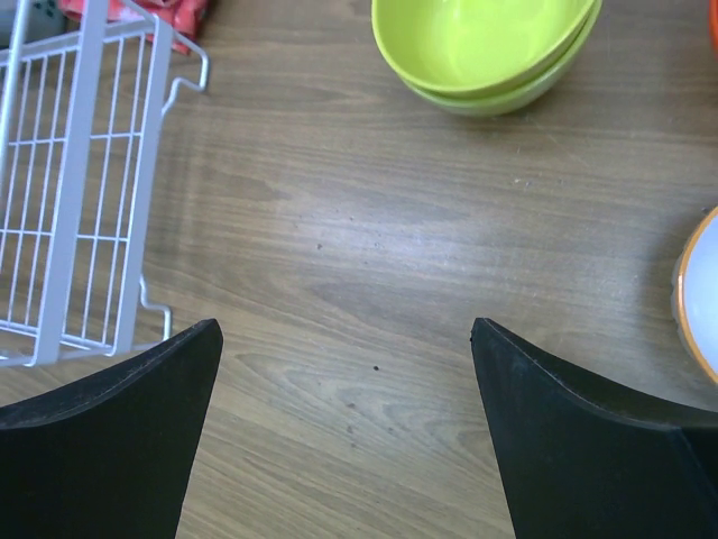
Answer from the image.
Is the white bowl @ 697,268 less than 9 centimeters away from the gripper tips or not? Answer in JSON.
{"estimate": false}
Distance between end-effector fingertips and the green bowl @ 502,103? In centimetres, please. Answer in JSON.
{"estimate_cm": 15.1}
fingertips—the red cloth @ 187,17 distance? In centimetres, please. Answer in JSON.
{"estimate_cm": 34.1}
